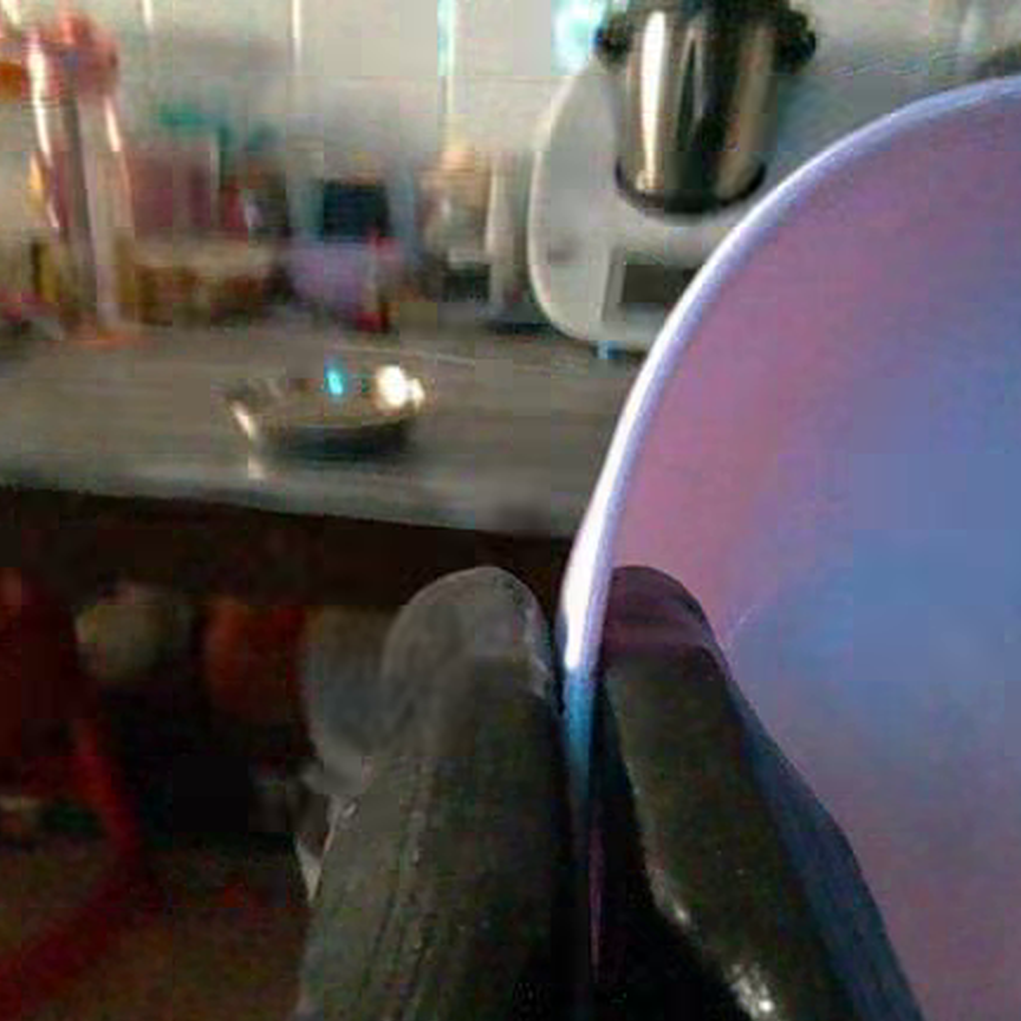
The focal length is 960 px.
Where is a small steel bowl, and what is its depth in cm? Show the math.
Pixel: (346, 407)
Endpoints: (228, 406), (424, 406)
Size in pixels = 424 - 228 = 196 px
True size ≈ 12.5 cm
Distance from the camera = focal length * true size / size in pixels = 960 * 12.5 / 196 = 61.2 cm
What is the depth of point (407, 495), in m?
0.548
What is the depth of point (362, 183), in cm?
109.5
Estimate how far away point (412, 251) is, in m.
1.054
